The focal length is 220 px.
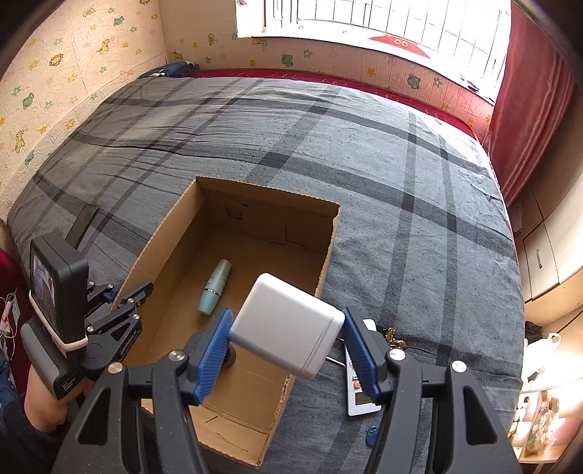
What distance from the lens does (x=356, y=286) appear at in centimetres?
32.8

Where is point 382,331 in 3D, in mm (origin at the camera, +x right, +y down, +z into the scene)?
(139, 115, 296)

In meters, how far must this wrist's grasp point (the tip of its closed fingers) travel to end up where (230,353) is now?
0.17

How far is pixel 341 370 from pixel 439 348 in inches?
6.54

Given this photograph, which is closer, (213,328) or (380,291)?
(213,328)

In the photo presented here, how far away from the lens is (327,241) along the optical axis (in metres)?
0.33

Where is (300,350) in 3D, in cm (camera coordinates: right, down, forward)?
(0.6, 4.6, 9.8)

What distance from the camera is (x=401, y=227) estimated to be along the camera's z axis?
386 mm

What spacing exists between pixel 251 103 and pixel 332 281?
0.65m

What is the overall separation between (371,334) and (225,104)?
2.688ft

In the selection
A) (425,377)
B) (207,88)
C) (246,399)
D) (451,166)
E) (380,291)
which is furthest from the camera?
(207,88)

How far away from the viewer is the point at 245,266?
34.7cm

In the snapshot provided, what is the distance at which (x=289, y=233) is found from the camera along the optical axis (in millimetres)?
341

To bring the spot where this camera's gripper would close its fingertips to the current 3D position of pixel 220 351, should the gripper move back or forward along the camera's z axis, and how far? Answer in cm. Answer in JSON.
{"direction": "back", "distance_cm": 3.5}

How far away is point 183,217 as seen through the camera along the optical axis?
29.0 centimetres

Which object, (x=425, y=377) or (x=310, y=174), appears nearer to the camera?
(x=425, y=377)

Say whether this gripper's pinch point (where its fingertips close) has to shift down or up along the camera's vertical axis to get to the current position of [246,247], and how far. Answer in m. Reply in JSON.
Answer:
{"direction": "up", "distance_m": 0.046}

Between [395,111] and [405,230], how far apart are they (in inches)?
20.93

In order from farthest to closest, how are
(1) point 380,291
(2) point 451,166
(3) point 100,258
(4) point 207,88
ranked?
(4) point 207,88, (2) point 451,166, (3) point 100,258, (1) point 380,291

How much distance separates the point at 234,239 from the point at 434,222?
397 millimetres

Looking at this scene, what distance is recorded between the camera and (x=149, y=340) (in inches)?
10.74

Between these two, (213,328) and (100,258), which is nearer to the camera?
(213,328)

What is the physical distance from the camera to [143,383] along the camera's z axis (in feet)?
0.20

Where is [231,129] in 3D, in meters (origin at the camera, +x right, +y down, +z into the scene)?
(-0.160, -0.352, 0.558)

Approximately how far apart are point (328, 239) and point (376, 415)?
0.27 meters

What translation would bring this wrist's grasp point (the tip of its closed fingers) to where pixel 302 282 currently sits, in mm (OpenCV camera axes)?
(22, 7, 204)

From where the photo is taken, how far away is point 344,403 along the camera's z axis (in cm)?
24.3
